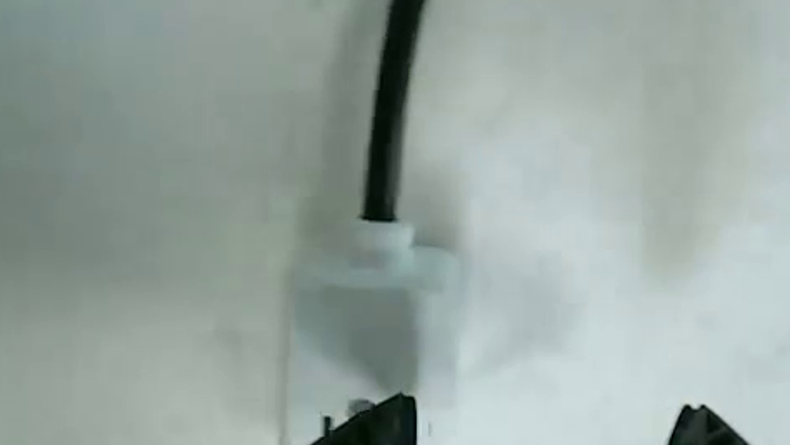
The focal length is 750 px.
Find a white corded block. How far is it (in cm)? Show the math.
Pixel: (375, 297)
Opposite edges: (290, 335), (456, 346)
Size in pixels = √((456 − 290)² + (346 − 335)²) = 166 px
Actual size ≈ 3.2 cm
Distance from the camera = focal length × actual size ÷ size in pixels = 750 × 3.2 ÷ 166 = 14.5 cm
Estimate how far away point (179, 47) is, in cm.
12.1
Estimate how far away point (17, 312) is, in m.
0.145
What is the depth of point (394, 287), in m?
0.140
